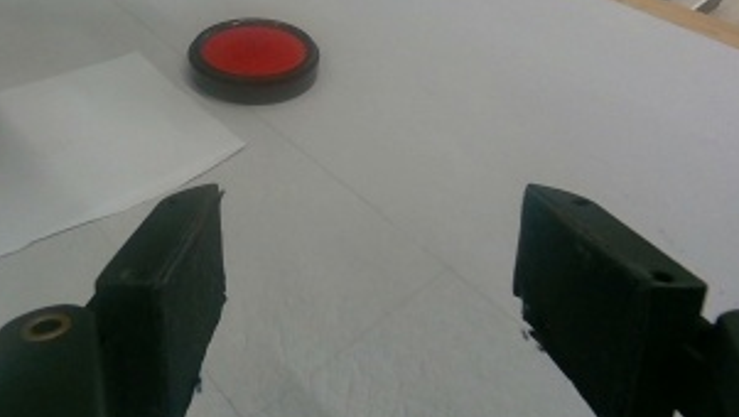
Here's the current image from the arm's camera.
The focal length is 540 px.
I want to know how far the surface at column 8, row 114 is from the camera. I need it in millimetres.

234 millimetres.

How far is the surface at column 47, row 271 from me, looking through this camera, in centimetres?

17.8 centimetres.

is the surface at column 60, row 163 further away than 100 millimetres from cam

Yes.

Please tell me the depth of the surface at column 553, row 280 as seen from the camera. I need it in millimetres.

91 millimetres.

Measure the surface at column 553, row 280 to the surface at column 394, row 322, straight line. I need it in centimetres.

9.9 centimetres.

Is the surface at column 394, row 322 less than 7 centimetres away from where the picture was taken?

No.

